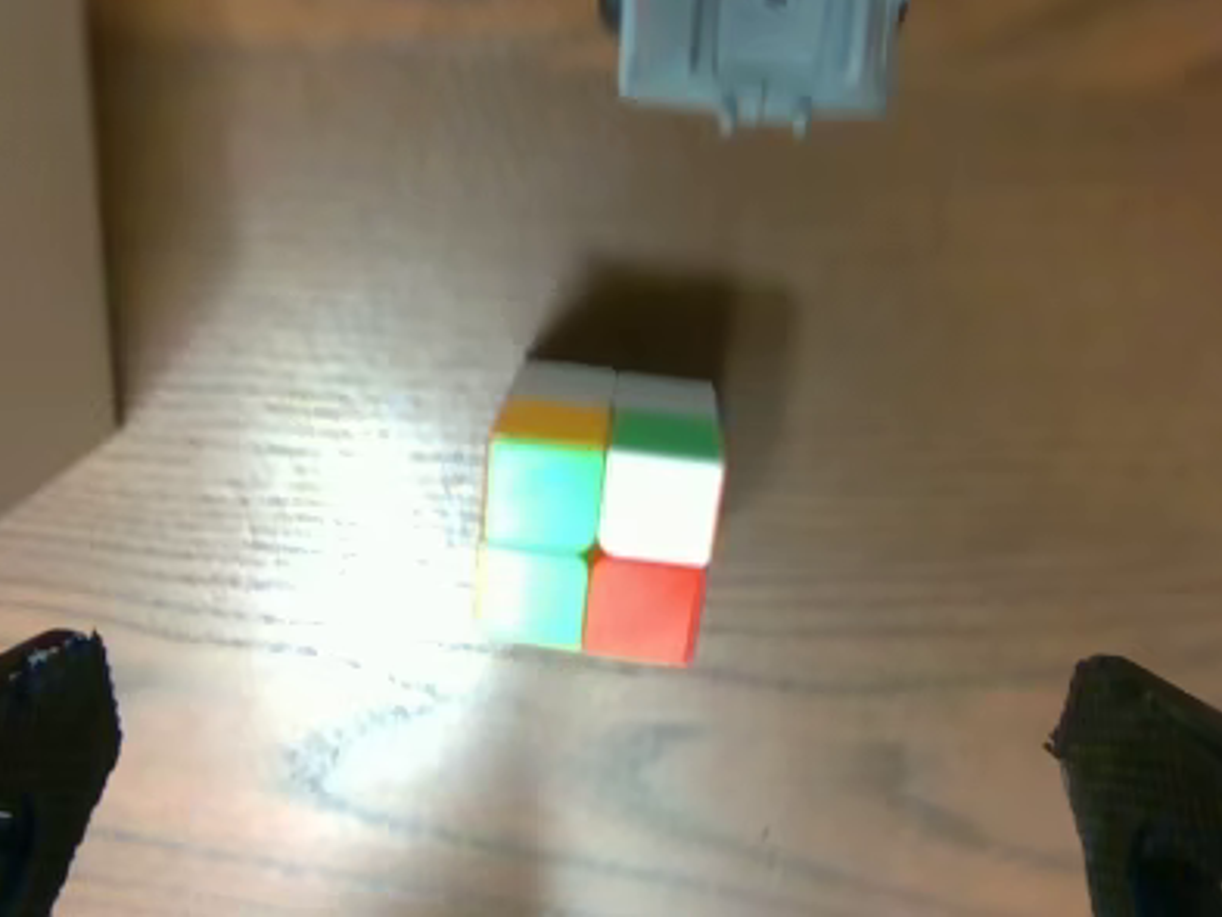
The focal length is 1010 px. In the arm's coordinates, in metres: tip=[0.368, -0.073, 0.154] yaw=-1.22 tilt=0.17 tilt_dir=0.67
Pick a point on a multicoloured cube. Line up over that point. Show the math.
Multicoloured cube: pixel (604, 470)
Going straight down, the gripper lands at: (618, 322)
Offset right in the image ≈ -0.002 m
Offset up in the image ≈ -0.021 m
Image right, in the arm's axes = (cos(yaw), sin(yaw)) = (cos(-1.22), sin(-1.22)) = (0.344, -0.939)
Image up, in the arm's axes = (-sin(yaw), cos(yaw)) = (0.939, 0.344)
Move = offset right × image right + offset up × image up = -0.002 × (0.344, -0.939) + (-0.021) × (0.939, 0.344) = (-0.020, -0.005) m
Target = tip + move = (0.368, -0.073) + (-0.020, -0.005) = (0.348, -0.078) m
Distance to move = √((-0.020)² + (-0.005)²) = 0.021 m
Lined up already (within 0.02 m)? 0.021 ≥ 0.02, so no
